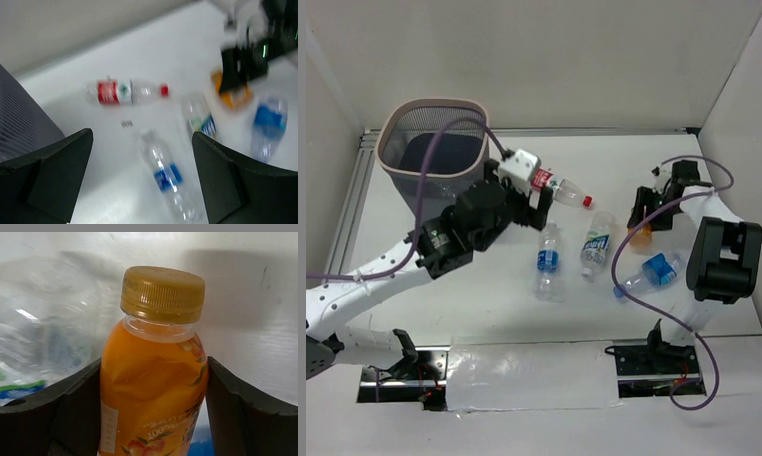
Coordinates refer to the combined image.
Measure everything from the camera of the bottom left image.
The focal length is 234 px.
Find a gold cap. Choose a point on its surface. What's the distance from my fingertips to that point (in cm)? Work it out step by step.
Where the fingertips would meet: at (157, 360), depth ≈ 14.9 cm
Gold cap: at (162, 295), depth ≈ 9.6 cm
Ahead = object depth − fingertip depth = 9.6 − 14.9 = -5.3 cm
Right of the fingertips ≈ 0.4 cm
Down from the fingertips ≈ -3.3 cm
Straight-line distance = √(ahead² + right² + down²) = √((-5.3)² + 0.4² + (-3.3)²) = 6.3 cm
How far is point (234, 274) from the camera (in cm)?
15.1
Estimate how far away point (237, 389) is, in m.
0.090
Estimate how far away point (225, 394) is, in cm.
9.3
